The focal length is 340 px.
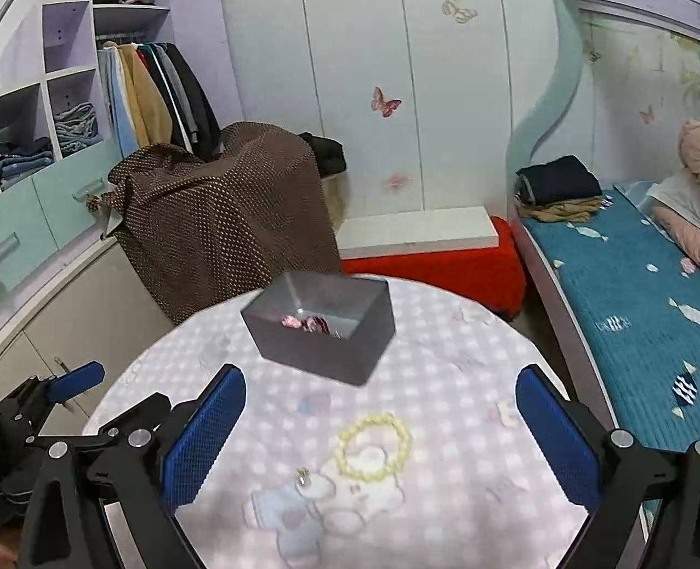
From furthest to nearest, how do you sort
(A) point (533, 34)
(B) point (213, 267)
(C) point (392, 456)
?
(A) point (533, 34) → (B) point (213, 267) → (C) point (392, 456)

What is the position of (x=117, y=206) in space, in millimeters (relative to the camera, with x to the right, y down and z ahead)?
(-702, -220, 817)

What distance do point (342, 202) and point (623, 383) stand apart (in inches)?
51.56

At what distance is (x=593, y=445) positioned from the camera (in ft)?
0.19

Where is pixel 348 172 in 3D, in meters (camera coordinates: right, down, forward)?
(-0.012, -0.488, 1.430)

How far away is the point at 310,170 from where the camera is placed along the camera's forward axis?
105.5cm

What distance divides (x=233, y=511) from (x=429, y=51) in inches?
56.92

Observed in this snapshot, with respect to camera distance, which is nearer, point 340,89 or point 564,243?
point 564,243

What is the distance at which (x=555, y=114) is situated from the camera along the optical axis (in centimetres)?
107.2

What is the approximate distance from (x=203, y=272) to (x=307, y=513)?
30.48 inches

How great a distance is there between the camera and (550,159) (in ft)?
3.90

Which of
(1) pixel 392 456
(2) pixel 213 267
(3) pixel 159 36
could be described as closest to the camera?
(1) pixel 392 456

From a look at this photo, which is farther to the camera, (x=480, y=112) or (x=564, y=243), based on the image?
(x=480, y=112)

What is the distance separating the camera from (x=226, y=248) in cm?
78.8

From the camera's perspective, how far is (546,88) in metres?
1.03

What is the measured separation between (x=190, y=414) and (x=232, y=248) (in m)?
0.76

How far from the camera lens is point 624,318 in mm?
624

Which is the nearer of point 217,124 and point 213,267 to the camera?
point 213,267

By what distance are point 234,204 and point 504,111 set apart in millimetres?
1102

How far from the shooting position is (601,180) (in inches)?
46.12

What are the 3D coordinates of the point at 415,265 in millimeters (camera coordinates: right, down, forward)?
(240, -71, 1221)

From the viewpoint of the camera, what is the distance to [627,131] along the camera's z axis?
1005mm

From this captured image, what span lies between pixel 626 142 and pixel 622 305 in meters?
0.96
